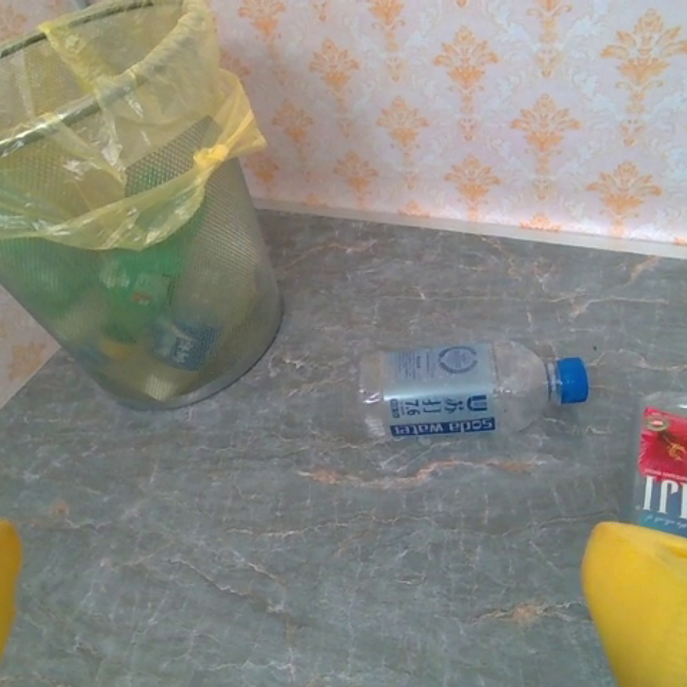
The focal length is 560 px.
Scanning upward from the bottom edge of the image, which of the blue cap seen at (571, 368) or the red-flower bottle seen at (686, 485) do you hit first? the red-flower bottle
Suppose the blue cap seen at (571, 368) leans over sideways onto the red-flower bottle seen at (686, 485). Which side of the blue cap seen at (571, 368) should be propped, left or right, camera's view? right
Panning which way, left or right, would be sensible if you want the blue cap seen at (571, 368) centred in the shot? right
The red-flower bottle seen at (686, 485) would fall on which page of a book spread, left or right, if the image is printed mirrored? left
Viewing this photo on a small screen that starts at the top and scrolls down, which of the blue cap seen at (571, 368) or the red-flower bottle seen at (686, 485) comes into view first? the blue cap
